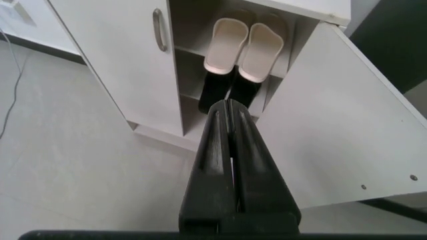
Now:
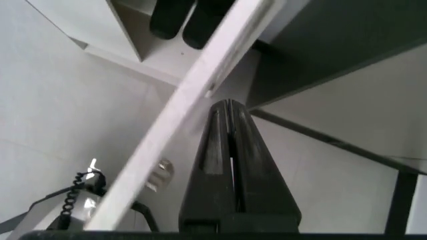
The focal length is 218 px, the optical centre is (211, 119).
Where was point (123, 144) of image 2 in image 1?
[163, 214]
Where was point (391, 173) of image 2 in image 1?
out of view
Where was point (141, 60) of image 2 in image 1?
[184, 133]
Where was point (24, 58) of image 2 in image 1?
[85, 142]
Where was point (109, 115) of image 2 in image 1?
[151, 187]
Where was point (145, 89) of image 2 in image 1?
[182, 161]
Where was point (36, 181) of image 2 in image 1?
out of view
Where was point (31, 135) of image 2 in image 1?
[80, 209]
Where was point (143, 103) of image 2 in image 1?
[180, 174]
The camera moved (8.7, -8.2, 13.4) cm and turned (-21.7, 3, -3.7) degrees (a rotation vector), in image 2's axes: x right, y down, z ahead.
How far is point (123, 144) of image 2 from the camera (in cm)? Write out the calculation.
Match in image 1: (163, 214)
Lens distortion: small
Corrected for the turn = (163, 214) rotated by (21.7, -3, 3.7) degrees = (152, 123)
Parallax in x = 152 - 123 = 29 px
Pixels from centre = 152 - 211 = -59 px
Depth = (focal length × move right - pixels from centre × move ahead) / parallax = (218 × 8.7 - (-59) × 13.4) / 29 = (1896.6 - (-790.6)) / 29 = 2687.2 / 29 = 92.7 cm
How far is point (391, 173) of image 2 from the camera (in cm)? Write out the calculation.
Match in image 1: out of view, so can't triangulate
Estimated depth ≈ 110.5 cm
